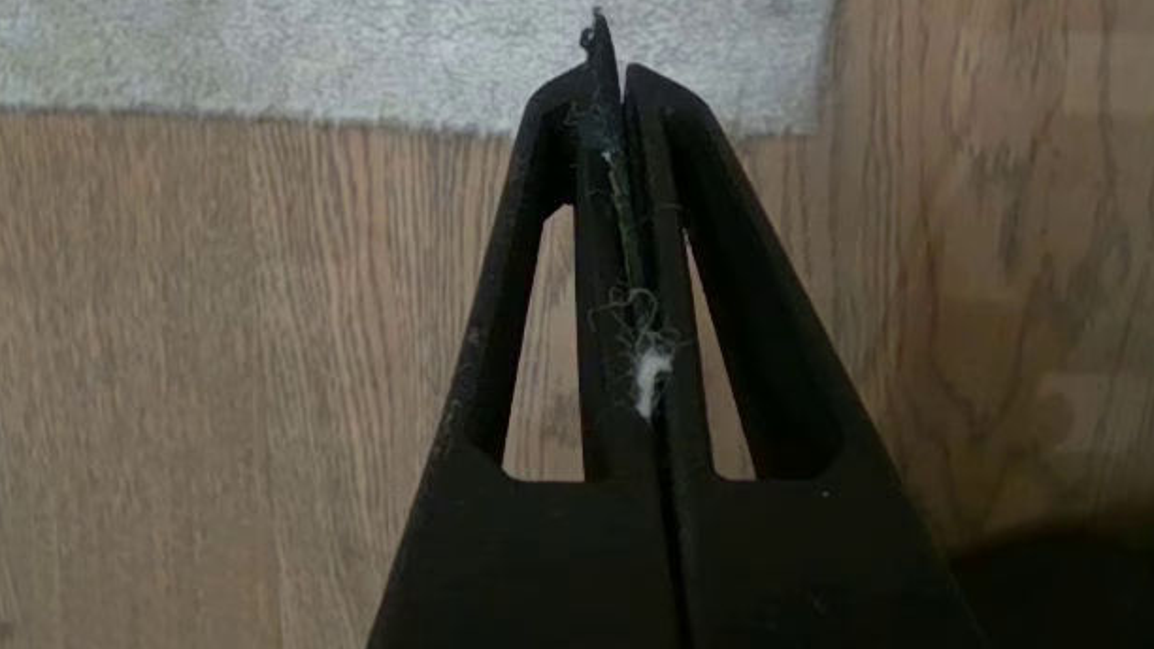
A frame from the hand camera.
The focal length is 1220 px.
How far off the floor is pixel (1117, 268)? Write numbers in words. zero inches
